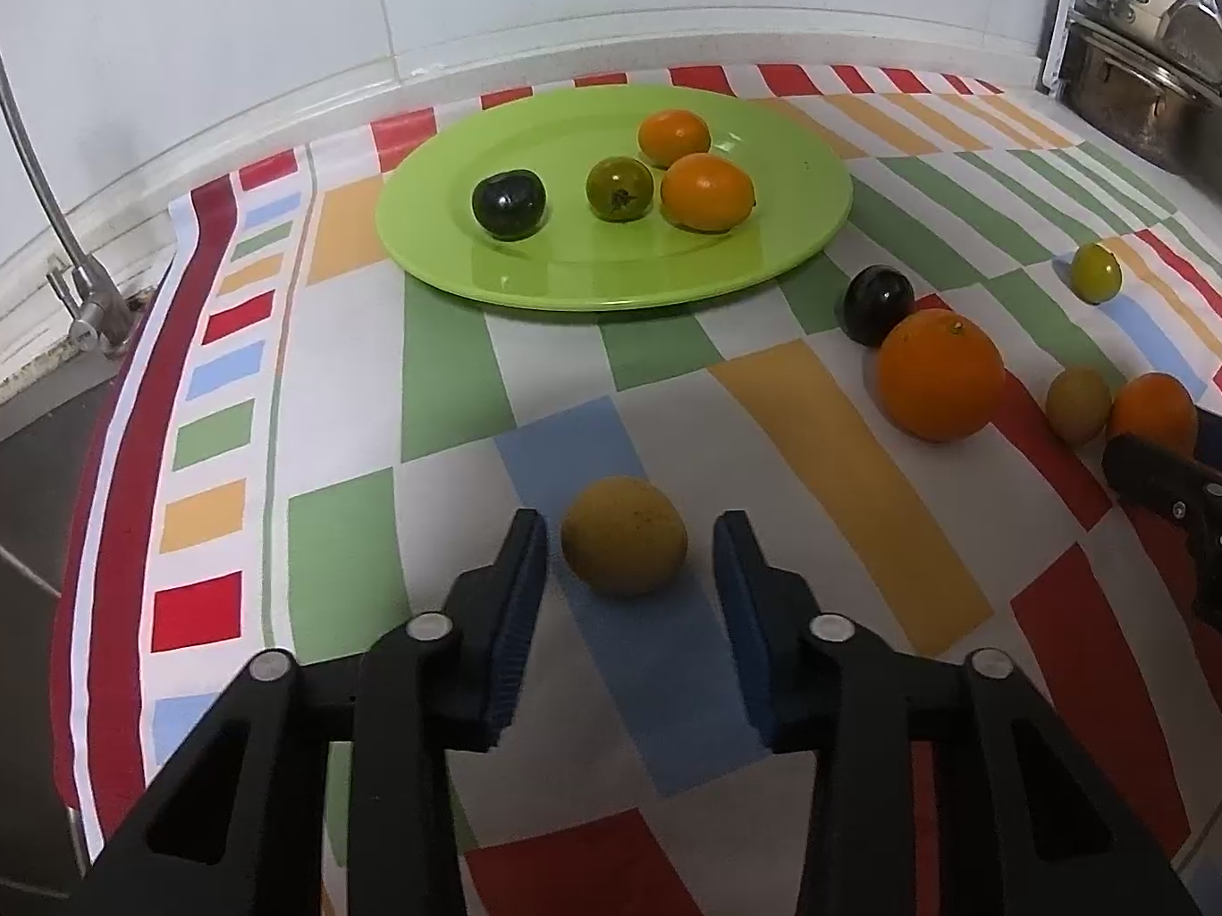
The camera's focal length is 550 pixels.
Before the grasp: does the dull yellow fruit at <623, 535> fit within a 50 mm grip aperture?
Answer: Yes.
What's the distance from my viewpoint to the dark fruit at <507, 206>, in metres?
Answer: 0.205
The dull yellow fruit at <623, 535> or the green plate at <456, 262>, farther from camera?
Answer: green plate
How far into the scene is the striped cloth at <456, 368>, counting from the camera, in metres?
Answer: 0.178
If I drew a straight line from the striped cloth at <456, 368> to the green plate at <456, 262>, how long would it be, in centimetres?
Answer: 4.2
